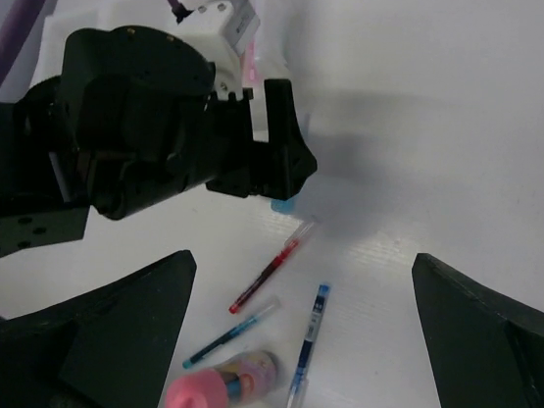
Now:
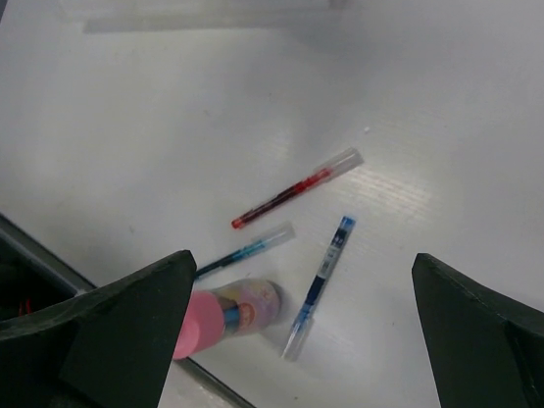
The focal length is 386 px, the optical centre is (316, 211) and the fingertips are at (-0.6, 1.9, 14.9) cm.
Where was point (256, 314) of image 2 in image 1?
[255, 383]
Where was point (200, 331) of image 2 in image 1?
[207, 405]
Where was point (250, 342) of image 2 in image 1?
out of view
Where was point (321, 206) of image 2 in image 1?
[300, 278]
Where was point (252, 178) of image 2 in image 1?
[239, 261]
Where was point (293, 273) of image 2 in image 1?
[284, 341]
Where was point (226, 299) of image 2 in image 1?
[228, 373]
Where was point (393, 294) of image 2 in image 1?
[373, 347]
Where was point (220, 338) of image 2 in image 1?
out of view
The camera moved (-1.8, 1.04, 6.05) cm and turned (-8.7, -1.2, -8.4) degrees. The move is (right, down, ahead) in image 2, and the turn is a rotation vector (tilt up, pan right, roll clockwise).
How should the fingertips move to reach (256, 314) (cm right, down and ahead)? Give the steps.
Match in image 1: (255, 383)
Lens distortion: small
Without the rotation = (255, 383) rotated by (8.7, 1.2, 8.4) degrees = (247, 307)
Parallax in x = 247 - 256 = -9 px, too small to triangulate
Estimated depth ≈ 31.8 cm
Right of the camera = (x - centre x) * depth / focal length = (256 - 316) * 31.8 / 386 = -4.9 cm
Down from the camera = (y - centre y) * depth / focal length = (314 - 211) * 31.8 / 386 = 8.5 cm
Offset = (right, down, depth) - fingertips = (-4.9, 8.5, 31.8) - (-0.6, 1.9, 14.9) = (-4.3, 6.6, 16.9) cm
Between the fingers? no
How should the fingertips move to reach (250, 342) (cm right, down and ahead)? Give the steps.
Match in image 1: out of view, so can't triangulate
Estimated depth ≈ 36.8 cm
Right of the camera = (x - centre x) * depth / focal length = (250 - 316) * 36.8 / 386 = -6.3 cm
Down from the camera = (y - centre y) * depth / focal length = (342 - 211) * 36.8 / 386 = 12.5 cm
Offset = (right, down, depth) - fingertips = (-6.3, 12.5, 36.8) - (-0.6, 1.9, 14.9) = (-5.7, 10.6, 21.9) cm
Between the fingers? no
